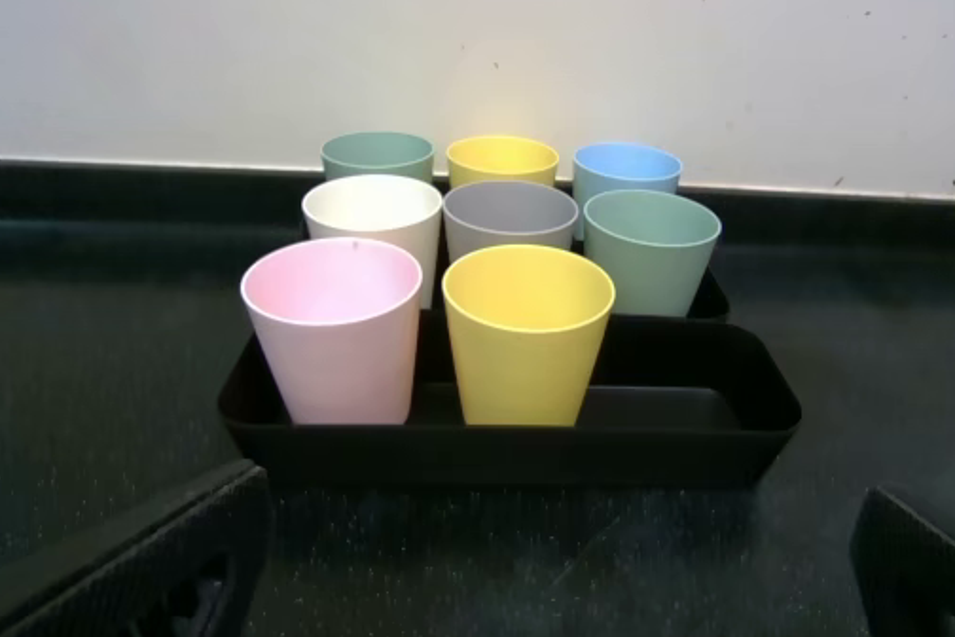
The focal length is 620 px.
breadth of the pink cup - 6.6 centimeters
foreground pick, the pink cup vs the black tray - The pink cup
